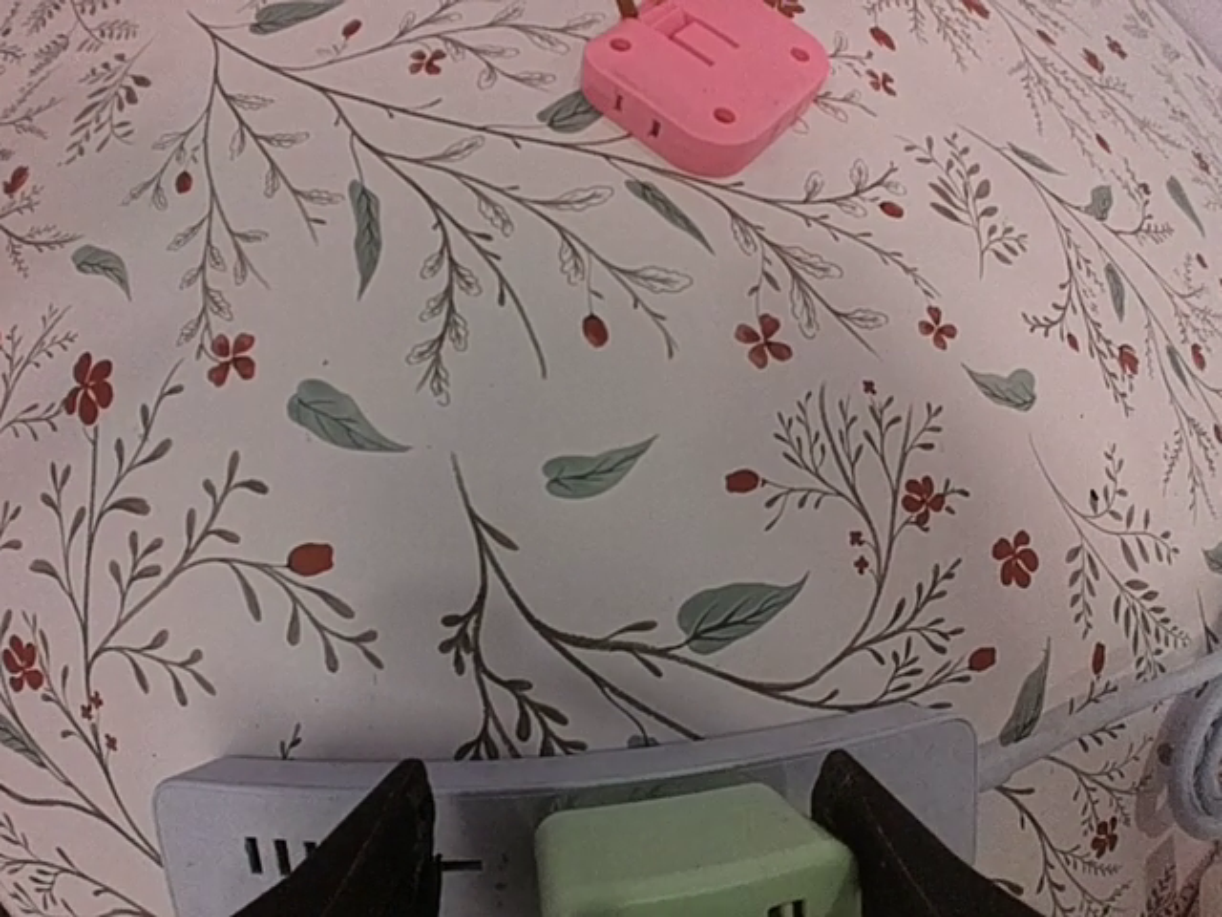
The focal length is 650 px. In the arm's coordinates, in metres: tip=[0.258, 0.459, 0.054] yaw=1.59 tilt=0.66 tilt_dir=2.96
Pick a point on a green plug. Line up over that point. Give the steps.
Green plug: at (732, 851)
Where the gripper would land: (621, 791)
Offset right in the picture ≈ 0.011 m
Offset up in the picture ≈ -0.003 m
Picture right, in the arm's axes = (cos(yaw), sin(yaw)) = (cos(1.59), sin(1.59)) = (-0.019, 1.000)
Picture up, in the arm's axes = (-sin(yaw), cos(yaw)) = (-1.000, -0.019)
Move = offset right · picture right + offset up · picture up = 0.011 · (-0.019, 1.000) + (-0.003) · (-1.000, -0.019) = (0.003, 0.011) m
Target = tip + move = (0.258, 0.459) + (0.003, 0.011) = (0.261, 0.470) m
Length of the move = √(0.003² + 0.011²) = 0.011 m
Lined up already (within 0.02 m)? 0.011 < 0.02, so yes
